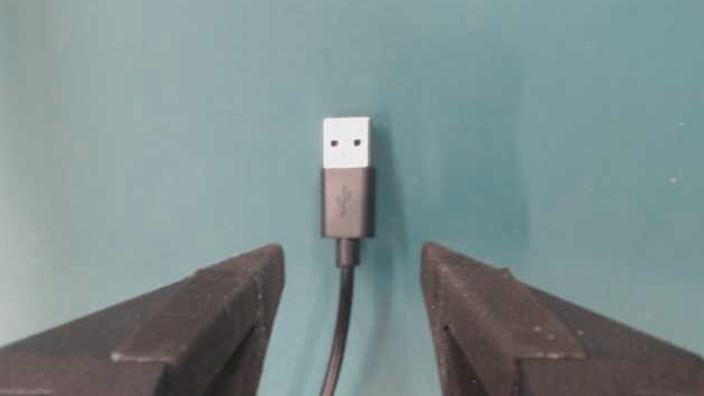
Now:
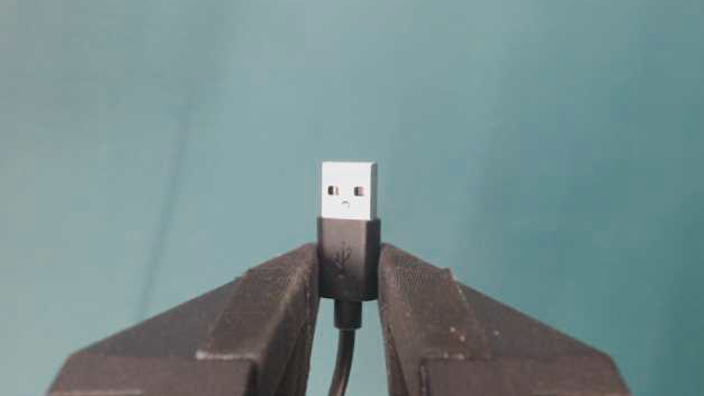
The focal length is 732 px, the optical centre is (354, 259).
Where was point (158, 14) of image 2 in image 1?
out of view
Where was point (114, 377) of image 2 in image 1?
on the gripper
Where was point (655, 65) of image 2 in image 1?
out of view
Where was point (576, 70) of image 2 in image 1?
out of view
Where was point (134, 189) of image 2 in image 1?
[270, 179]
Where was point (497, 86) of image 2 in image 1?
out of view
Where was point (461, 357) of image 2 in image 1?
on the gripper
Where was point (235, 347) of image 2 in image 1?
on the gripper
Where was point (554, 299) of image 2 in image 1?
out of view
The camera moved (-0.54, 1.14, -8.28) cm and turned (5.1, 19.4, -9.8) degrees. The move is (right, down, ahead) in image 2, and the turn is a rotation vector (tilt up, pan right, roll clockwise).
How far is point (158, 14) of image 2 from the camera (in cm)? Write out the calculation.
Same point in image 1: out of view, so can't triangulate
Depth by eye ≈ 26.1 cm
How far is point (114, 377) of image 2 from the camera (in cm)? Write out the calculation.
Same point in image 1: it moves with the camera, so can't triangulate
Depth by eye ≈ 7.8 cm
